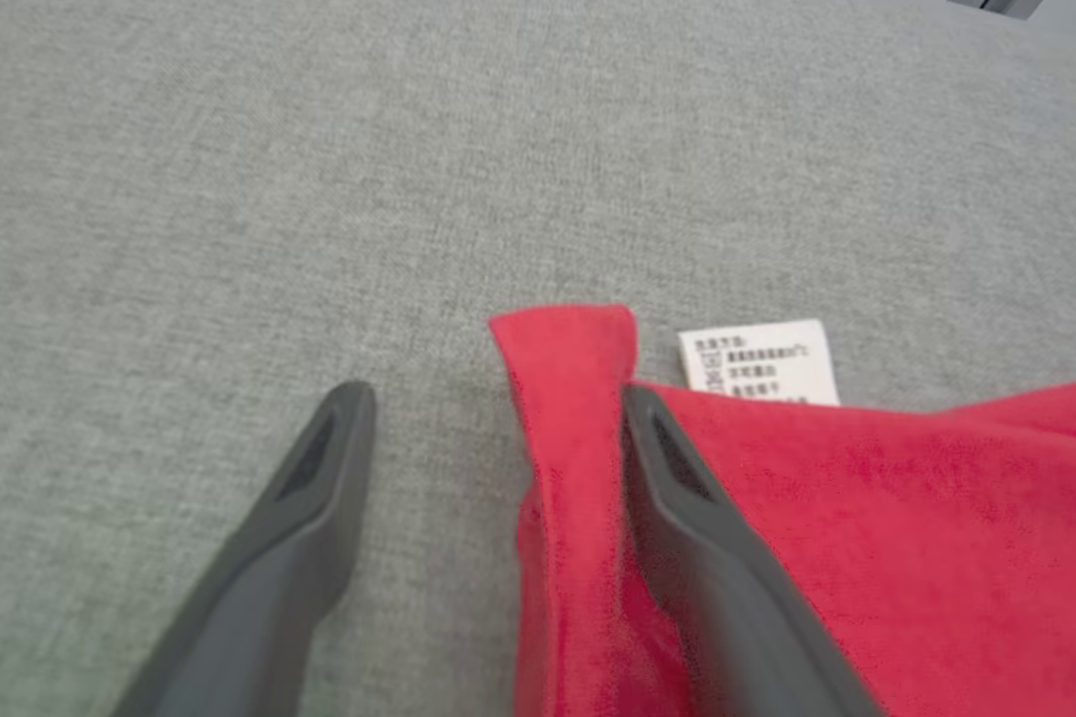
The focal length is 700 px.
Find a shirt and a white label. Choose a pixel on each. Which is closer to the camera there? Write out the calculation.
Shirt: pixel (1025, 576), depth ≈ 10.3 cm
White label: pixel (759, 361), depth ≈ 12.4 cm
Compare the depths: 10.3 < 12.4
Closer: shirt
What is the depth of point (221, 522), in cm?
9.8
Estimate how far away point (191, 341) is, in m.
0.115
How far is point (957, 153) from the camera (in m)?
0.177
